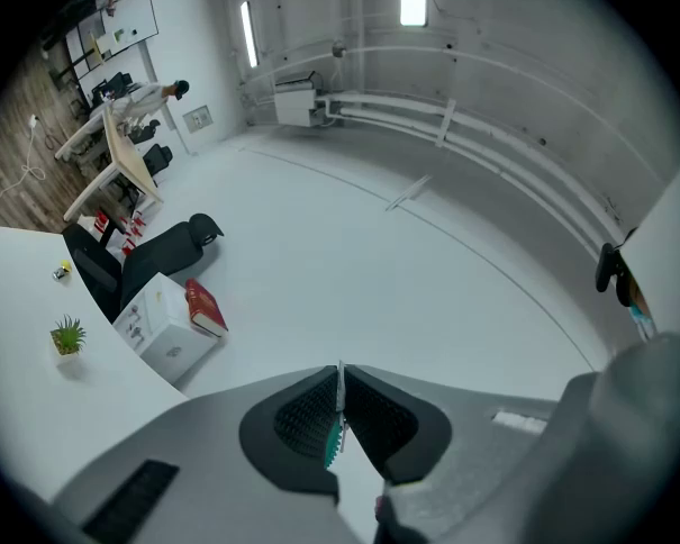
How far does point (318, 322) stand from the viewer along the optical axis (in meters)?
0.701

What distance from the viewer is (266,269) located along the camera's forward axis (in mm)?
863

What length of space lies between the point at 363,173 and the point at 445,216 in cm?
80.8

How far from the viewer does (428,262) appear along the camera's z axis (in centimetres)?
84.1

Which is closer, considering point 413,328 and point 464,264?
point 413,328

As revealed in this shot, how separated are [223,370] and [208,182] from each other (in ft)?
6.875

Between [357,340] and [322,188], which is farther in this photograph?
[322,188]

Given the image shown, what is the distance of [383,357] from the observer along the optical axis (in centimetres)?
60.9

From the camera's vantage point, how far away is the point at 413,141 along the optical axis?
1.695 m

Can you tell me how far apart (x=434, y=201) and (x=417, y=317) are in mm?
997

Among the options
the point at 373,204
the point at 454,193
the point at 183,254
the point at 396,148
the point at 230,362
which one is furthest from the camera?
the point at 396,148

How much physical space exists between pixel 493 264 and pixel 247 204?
1775 millimetres

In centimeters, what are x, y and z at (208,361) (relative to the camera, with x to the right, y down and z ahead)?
(-59.7, 40.1, 60.0)

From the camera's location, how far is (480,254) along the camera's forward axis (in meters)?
0.854

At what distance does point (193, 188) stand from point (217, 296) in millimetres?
1818

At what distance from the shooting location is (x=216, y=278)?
84.7 cm

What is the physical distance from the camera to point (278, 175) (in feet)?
4.761

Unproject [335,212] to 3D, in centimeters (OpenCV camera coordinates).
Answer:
(-2.9, -38.6, 108.1)

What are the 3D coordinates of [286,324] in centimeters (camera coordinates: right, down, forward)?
(-23.4, 22.6, 70.0)

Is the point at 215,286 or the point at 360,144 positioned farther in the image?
the point at 360,144

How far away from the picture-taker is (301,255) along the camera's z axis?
900 mm

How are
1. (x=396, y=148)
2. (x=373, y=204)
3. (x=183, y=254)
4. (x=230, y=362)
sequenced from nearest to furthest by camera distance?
(x=230, y=362) < (x=183, y=254) < (x=373, y=204) < (x=396, y=148)

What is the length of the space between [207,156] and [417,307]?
156.44 inches
